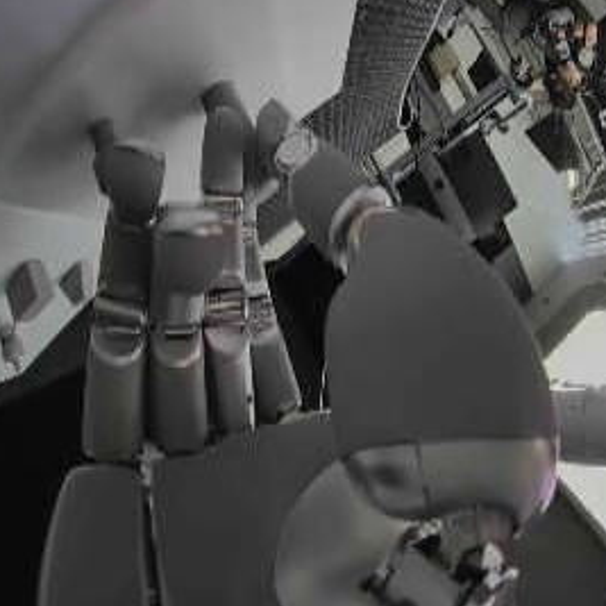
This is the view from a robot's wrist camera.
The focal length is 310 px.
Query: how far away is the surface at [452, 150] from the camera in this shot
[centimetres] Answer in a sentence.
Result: The range from the camera to the surface at [452, 150] is 106 centimetres.
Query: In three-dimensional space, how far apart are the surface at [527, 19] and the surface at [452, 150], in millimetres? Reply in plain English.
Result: Straight-line distance, the surface at [527, 19] to the surface at [452, 150]: 1449 millimetres.
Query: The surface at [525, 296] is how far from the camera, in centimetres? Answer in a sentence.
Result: The surface at [525, 296] sits 318 centimetres from the camera.
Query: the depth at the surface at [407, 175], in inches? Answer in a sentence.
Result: From the lens, the surface at [407, 175] is about 44 inches away.
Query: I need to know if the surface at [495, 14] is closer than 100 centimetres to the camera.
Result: no
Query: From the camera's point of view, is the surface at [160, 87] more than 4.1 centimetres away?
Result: yes
